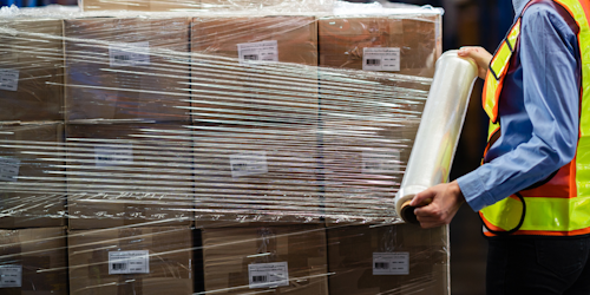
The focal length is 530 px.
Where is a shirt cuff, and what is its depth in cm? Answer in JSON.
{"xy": [474, 191], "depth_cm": 123.8}
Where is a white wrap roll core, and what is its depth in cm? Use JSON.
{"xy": [438, 129], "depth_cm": 151.2}
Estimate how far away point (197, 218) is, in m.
1.899
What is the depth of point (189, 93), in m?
1.903
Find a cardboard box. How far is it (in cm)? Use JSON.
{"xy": [256, 175], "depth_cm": 188.5}
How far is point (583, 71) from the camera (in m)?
1.231
